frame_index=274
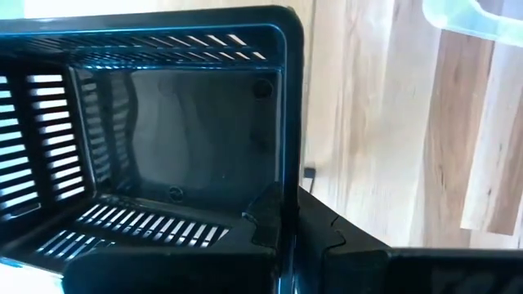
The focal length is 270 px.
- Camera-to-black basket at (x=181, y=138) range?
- 22.3cm
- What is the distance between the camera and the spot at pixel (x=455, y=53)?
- 24.5cm
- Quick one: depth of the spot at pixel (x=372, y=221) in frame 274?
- 29.0cm
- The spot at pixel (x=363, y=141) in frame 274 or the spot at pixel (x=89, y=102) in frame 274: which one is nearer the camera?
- the spot at pixel (x=89, y=102) in frame 274
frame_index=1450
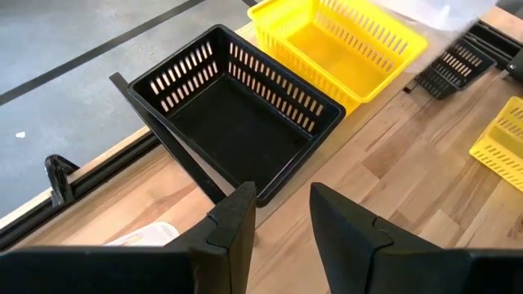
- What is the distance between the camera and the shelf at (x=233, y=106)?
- 28.8cm
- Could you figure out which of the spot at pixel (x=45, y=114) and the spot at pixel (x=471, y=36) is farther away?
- the spot at pixel (x=45, y=114)
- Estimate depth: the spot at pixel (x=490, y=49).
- 54.0cm
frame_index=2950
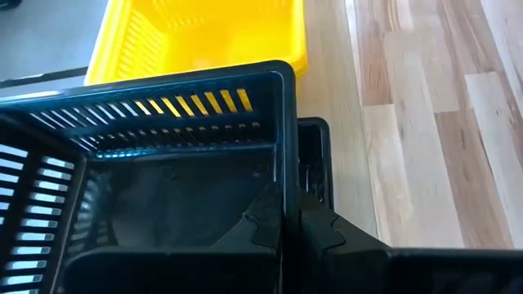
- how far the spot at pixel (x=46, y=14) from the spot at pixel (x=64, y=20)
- 27.7cm
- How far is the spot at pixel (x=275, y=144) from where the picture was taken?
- 17.7cm
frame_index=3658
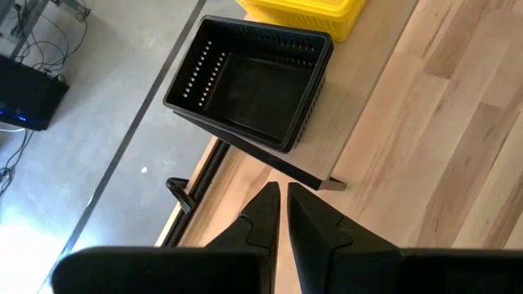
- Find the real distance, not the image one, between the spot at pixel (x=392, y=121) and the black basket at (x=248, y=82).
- 22.6cm
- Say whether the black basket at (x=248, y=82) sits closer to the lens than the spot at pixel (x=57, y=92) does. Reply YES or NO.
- YES
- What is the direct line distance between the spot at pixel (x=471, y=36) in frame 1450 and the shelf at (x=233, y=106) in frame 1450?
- 57.8cm
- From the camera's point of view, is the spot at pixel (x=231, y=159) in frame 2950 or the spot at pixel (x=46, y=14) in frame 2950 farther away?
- the spot at pixel (x=46, y=14) in frame 2950
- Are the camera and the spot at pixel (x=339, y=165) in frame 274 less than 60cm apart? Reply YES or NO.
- YES
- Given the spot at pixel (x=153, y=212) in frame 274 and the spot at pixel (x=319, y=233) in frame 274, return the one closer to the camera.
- the spot at pixel (x=319, y=233) in frame 274
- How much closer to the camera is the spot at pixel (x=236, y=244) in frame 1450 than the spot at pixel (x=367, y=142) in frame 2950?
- 28.2cm
